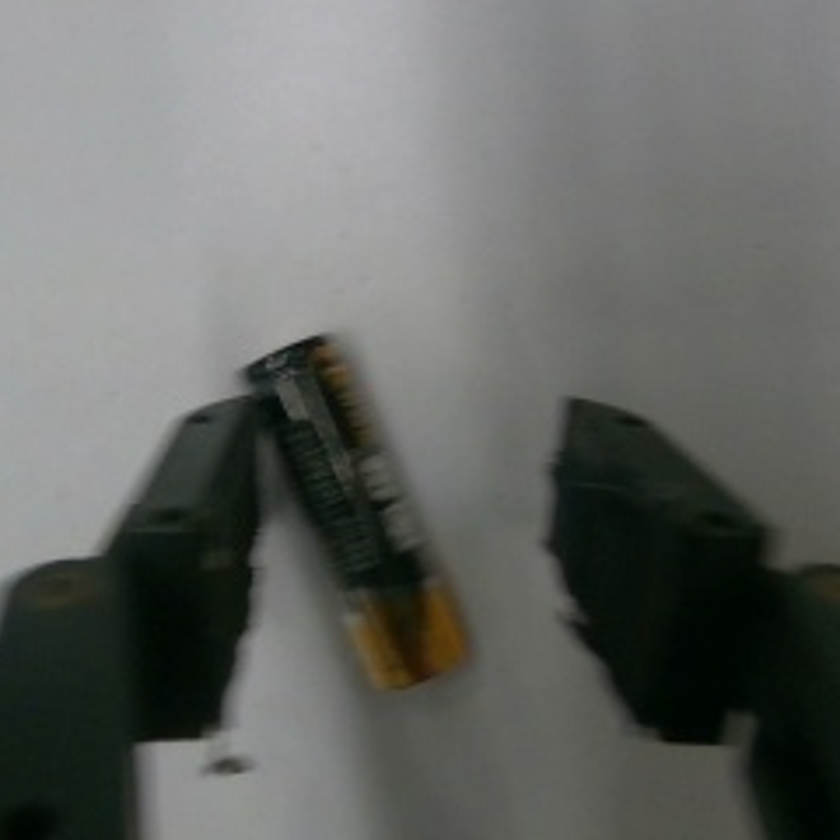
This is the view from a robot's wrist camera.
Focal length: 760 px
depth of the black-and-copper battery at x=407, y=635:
10 centimetres
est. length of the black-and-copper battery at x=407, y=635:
5 centimetres
